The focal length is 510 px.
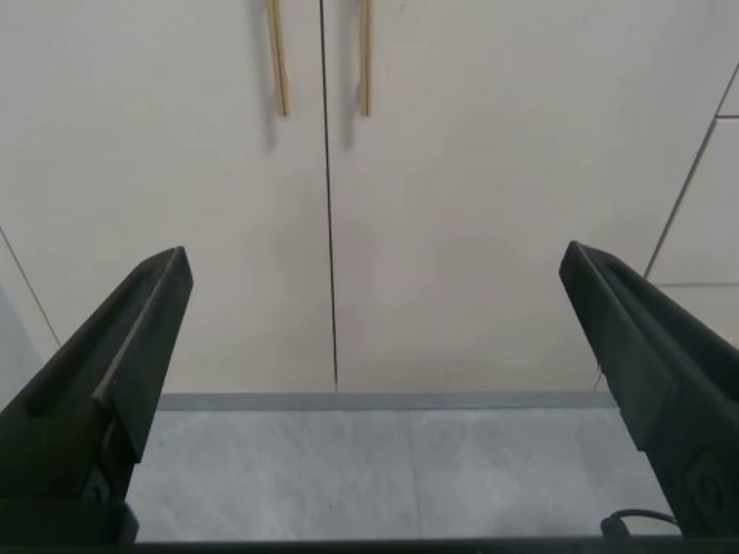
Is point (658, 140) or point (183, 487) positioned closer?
point (658, 140)

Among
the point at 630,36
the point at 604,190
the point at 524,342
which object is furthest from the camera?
the point at 524,342

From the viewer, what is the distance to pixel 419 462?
83.4 centimetres

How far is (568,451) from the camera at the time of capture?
0.859 metres

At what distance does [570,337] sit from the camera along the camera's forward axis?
0.728m

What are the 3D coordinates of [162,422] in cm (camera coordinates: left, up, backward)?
(37.1, -26.0, -87.0)

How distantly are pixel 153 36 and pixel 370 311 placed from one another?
0.406 metres

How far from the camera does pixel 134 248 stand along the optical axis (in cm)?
59.6

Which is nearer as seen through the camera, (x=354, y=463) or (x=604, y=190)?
(x=604, y=190)

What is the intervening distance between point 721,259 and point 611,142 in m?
0.246

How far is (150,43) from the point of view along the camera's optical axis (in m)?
0.452

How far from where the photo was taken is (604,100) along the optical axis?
51.1cm

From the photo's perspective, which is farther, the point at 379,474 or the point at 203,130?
the point at 379,474

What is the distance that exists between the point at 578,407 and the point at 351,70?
0.727m

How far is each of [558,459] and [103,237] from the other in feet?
2.530

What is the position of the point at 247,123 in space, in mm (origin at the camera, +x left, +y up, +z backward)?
(125, 156, -505)

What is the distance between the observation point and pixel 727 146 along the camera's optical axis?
0.550m

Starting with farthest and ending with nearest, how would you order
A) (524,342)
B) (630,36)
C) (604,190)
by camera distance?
(524,342)
(604,190)
(630,36)

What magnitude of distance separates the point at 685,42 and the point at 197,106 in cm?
46.7

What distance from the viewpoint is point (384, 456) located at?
2.759 ft

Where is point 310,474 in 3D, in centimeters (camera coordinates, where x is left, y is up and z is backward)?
(9.8, -32.3, -80.7)

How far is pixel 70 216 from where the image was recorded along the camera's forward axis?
56.2cm

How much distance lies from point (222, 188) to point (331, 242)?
14.1 centimetres
